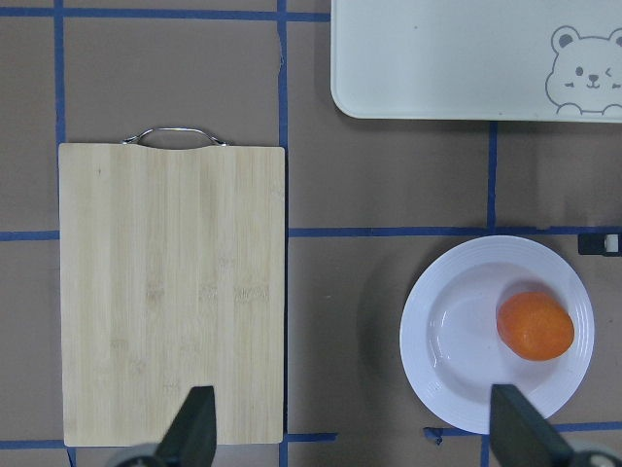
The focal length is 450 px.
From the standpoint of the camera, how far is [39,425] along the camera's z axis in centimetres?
50.4

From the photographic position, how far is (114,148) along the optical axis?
48.1cm

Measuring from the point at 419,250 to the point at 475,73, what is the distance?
0.21 m

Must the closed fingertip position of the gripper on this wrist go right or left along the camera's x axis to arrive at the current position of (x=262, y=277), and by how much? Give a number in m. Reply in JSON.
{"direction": "left", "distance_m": 0.070}

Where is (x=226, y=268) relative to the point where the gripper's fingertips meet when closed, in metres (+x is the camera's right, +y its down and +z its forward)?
(-0.109, -0.020, 0.334)

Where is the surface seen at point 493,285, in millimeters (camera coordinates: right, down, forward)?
(205, 61, 519)

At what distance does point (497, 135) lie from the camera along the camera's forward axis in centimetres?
52.0

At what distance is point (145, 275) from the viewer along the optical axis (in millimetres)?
490

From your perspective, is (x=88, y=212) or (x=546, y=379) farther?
(x=546, y=379)

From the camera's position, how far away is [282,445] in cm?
52.4

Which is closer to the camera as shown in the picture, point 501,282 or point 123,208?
point 123,208

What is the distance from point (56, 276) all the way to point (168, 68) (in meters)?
0.26

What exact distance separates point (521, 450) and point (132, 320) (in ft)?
1.48

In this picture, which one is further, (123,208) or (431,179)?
(431,179)

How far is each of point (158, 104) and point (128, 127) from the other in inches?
1.64

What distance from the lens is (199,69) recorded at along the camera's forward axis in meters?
0.49

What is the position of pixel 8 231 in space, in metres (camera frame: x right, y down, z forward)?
(-0.337, -0.002, 0.491)

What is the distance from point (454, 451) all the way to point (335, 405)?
15.6 cm

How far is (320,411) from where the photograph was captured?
0.53m

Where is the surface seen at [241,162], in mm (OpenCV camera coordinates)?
(-80, -76, 490)

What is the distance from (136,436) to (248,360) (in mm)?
150

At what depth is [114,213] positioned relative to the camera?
0.48 m

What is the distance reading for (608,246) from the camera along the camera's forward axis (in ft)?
1.58

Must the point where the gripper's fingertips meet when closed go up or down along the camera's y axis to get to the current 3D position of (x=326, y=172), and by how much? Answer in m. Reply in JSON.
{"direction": "up", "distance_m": 0.127}

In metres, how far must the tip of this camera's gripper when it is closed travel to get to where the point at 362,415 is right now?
0.40
